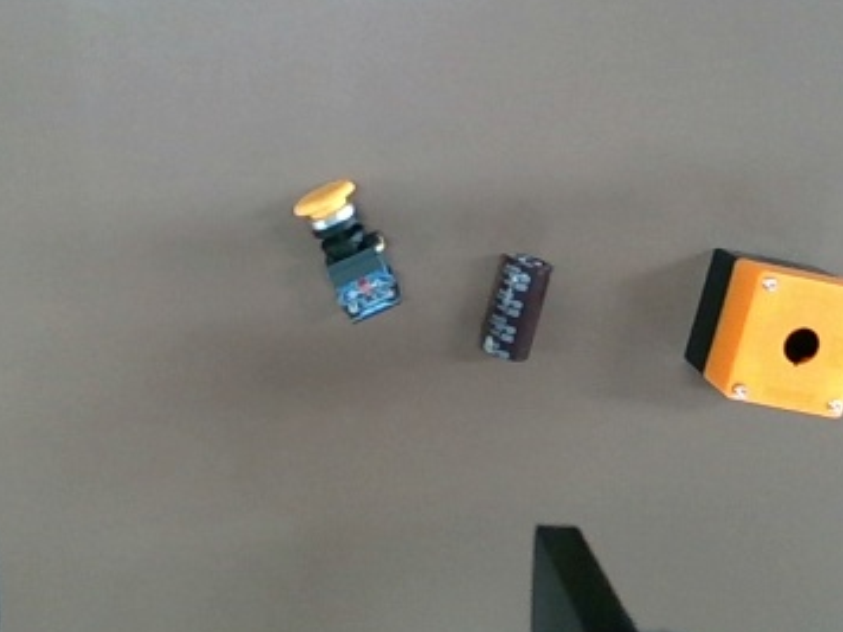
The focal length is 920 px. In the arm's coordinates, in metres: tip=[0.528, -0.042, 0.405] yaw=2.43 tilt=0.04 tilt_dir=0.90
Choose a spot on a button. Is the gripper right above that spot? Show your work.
Button: at (349, 256)
Where the gripper would land: (306, 218)
Gap right in the image ≈ 0.024 m
Gap up in the image ≈ -0.024 m
Image right, in the arm's axes = (cos(yaw), sin(yaw)) = (cos(2.43), sin(2.43)) = (-0.757, 0.653)
Image up, in the arm's axes = (-sin(yaw), cos(yaw)) = (-0.653, -0.757)
Move = gap right * image right + gap up * image up = 0.024 * (-0.757, 0.653) + (-0.024) * (-0.653, -0.757) = (-0.002, 0.034) m
Goal = tip + move = (0.528, -0.042) + (-0.002, 0.034) = (0.526, -0.008) m
Length of the move = sqrt((-0.002)^2 + 0.034^2) = 0.034 m
Lined up (within 0.02 m)? 0.034 >= 0.02, so no
